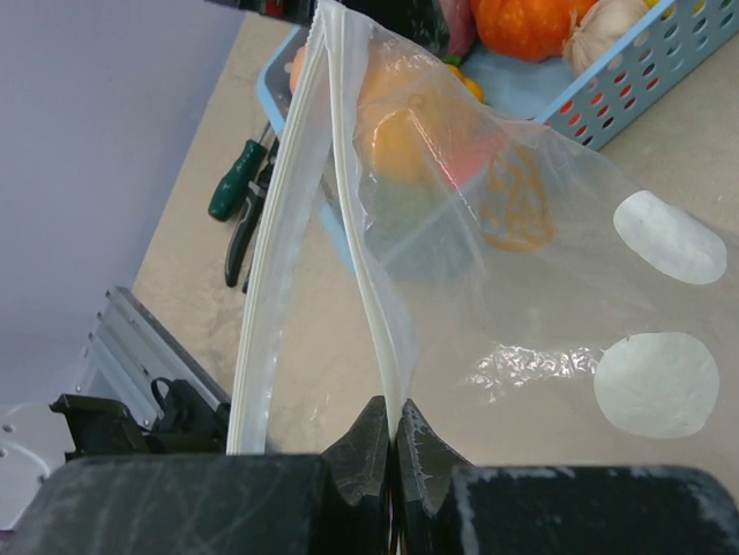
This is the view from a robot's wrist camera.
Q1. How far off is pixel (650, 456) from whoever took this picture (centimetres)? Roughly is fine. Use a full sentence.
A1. Relative to the camera, pixel (650, 456) sits at a depth of 24 cm.

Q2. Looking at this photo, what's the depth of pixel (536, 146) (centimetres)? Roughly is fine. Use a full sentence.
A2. Pixel (536, 146) appears at a camera distance of 26 cm.

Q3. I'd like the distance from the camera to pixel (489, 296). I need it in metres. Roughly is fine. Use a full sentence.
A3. Measured from the camera, pixel (489, 296) is 0.27 m away.

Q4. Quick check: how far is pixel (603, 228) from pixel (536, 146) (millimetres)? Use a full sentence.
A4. The distance from pixel (603, 228) to pixel (536, 146) is 60 mm.

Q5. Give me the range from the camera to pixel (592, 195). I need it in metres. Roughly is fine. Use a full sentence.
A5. In this image, the depth of pixel (592, 195) is roughly 0.27 m.

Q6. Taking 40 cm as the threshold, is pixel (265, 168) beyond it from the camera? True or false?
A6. true

